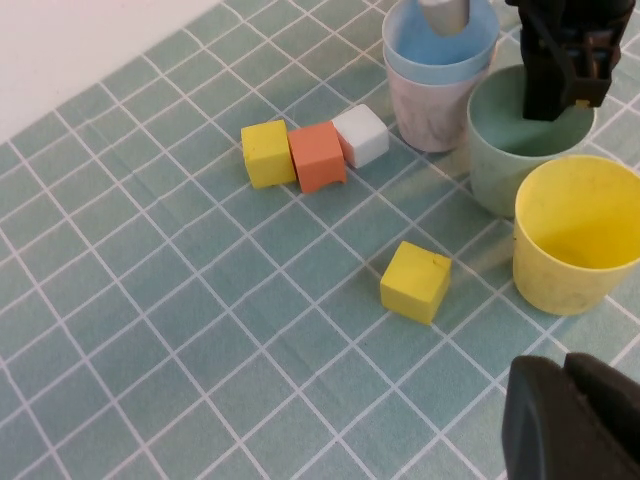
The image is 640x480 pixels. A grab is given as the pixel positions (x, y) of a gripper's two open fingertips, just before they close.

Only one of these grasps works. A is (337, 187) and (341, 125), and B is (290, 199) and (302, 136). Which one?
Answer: B

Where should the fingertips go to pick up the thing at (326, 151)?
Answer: [[242, 172], [351, 160]]

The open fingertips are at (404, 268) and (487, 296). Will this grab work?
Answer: No

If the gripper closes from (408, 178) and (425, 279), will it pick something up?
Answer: No

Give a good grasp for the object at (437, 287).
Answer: [[377, 274], [457, 307]]

